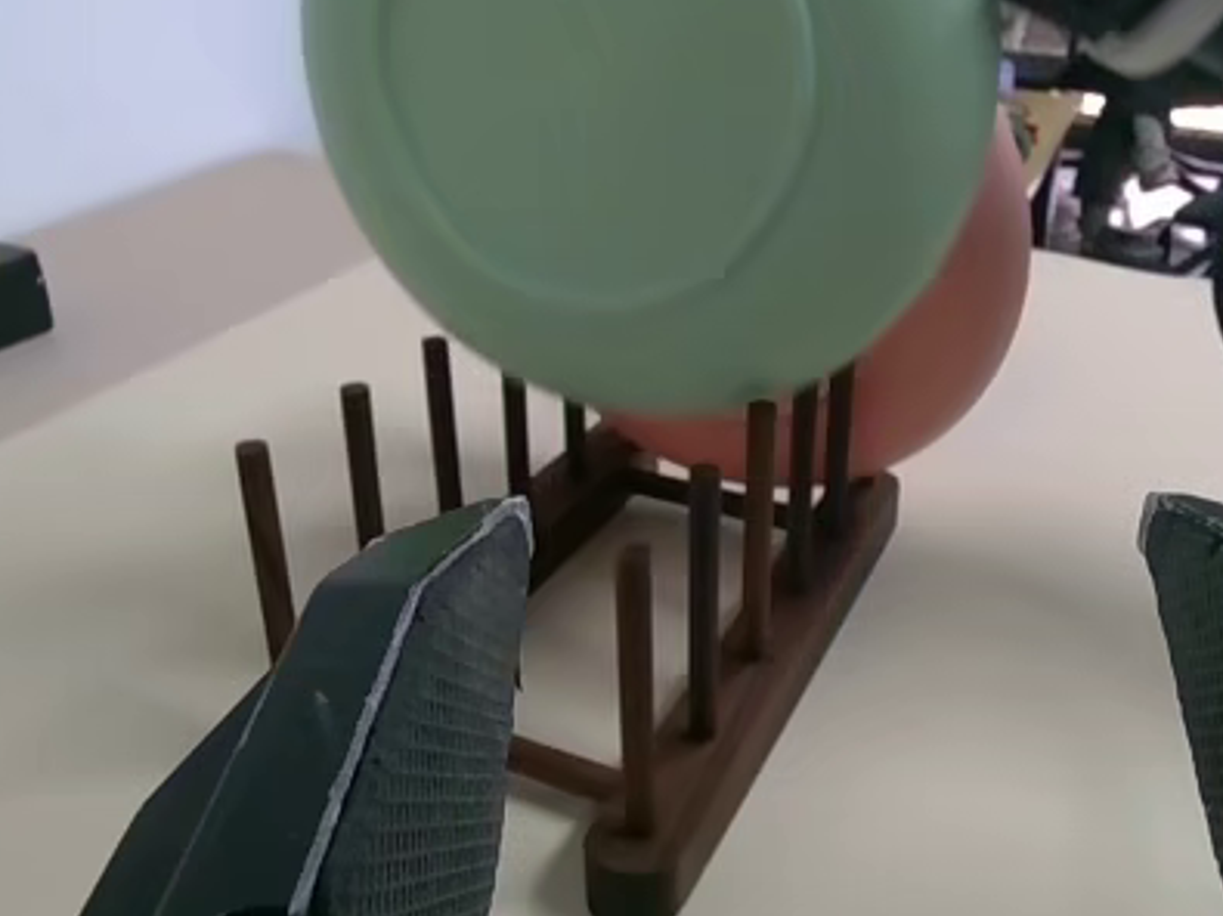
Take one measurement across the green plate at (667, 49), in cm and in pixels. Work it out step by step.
True span ≈ 16.2 cm
Edge pixels: (308, 49), (995, 49)
Span in the image = 995 - 308 = 687 px
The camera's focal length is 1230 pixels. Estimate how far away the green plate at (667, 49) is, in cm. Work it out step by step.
Distance from the camera = focal length · true span / span in the image = 1230 · 16.2 / 687 = 29.0 cm
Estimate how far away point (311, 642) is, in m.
0.075
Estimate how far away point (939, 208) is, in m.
0.287
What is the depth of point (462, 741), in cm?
8.3
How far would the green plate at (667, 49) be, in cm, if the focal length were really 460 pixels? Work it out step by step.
Distance from the camera = focal length · true span / span in the image = 460 · 16.2 / 687 = 10.8 cm
